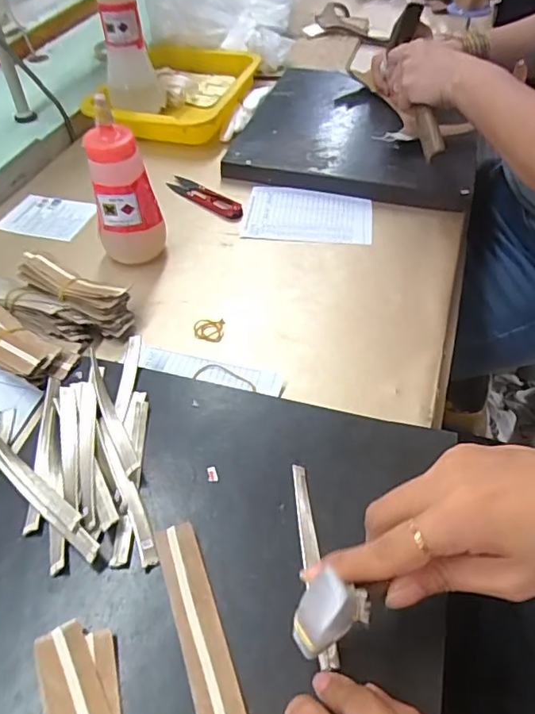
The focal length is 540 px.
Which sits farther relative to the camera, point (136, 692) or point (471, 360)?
point (471, 360)

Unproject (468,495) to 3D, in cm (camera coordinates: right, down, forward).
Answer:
(9.0, 6.2, 23.9)

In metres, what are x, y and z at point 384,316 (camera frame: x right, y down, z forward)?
(0.110, -0.038, 0.504)

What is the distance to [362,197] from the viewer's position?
630 millimetres

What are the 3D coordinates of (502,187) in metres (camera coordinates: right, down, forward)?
(0.314, -0.225, 0.715)

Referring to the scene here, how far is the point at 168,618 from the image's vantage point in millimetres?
312

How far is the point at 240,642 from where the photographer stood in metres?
0.304

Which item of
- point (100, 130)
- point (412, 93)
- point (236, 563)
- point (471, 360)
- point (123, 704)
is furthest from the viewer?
point (471, 360)

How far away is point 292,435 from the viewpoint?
39.1 cm

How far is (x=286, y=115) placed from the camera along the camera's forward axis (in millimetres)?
719

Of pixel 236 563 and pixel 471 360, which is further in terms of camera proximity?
pixel 471 360

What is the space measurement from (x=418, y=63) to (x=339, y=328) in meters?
0.315

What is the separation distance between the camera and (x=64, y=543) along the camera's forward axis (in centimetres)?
33.7

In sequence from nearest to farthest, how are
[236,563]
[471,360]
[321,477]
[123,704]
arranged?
1. [123,704]
2. [236,563]
3. [321,477]
4. [471,360]

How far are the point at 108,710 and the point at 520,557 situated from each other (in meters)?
0.221

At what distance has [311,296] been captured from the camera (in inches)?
20.63

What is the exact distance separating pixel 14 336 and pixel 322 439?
0.275 m

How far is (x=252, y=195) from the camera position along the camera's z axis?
2.100 ft

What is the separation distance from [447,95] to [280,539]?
1.586ft

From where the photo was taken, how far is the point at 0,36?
64.0 centimetres

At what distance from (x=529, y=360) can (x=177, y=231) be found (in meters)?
0.476

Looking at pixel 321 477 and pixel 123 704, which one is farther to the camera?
pixel 321 477

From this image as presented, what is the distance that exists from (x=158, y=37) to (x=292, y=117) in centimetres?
33.9
